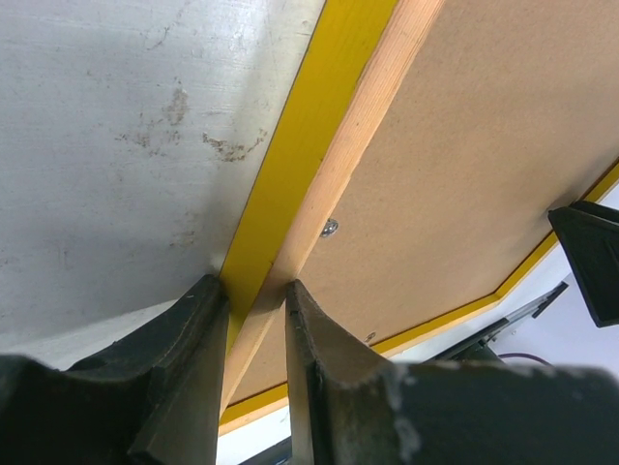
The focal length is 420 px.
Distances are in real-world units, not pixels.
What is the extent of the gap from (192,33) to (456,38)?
0.080 metres

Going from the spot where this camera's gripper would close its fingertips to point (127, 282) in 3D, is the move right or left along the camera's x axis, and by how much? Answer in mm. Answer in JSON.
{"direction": "left", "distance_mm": 35}

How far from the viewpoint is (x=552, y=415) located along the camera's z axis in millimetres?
32

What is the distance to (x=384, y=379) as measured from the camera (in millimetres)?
33

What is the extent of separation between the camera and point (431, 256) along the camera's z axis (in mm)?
238

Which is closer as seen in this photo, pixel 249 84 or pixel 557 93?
pixel 249 84

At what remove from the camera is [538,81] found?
6.86 inches

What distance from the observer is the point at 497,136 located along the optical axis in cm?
18.5

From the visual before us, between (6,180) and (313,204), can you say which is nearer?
(6,180)

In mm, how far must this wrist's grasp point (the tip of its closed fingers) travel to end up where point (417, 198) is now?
79

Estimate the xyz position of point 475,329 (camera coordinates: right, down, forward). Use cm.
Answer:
(22.6, 13.4, 59.7)

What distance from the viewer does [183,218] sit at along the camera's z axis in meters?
0.118

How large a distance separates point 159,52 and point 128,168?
0.092 feet

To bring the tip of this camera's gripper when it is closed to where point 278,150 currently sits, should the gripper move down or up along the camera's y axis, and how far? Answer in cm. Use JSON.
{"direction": "up", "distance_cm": 4.2}

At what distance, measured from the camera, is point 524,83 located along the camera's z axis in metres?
0.168

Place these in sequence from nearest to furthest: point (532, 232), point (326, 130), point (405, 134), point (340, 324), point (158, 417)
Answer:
point (158, 417) < point (326, 130) < point (405, 134) < point (340, 324) < point (532, 232)

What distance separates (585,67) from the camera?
0.192m

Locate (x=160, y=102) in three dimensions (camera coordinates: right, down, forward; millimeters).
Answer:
(-33, -29, 90)

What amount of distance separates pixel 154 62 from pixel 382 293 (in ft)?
0.585

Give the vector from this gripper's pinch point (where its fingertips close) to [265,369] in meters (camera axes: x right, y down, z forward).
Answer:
(-0.002, 0.050, 0.060)

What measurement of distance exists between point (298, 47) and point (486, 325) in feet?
2.019

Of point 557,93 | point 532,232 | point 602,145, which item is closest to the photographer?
point 557,93

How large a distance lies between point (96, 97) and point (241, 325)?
0.091m

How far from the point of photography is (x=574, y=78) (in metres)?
0.193

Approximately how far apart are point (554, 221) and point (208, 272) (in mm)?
267

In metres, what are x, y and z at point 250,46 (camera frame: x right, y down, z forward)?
(-0.014, -0.042, 0.094)

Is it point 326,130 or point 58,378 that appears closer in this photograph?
point 58,378
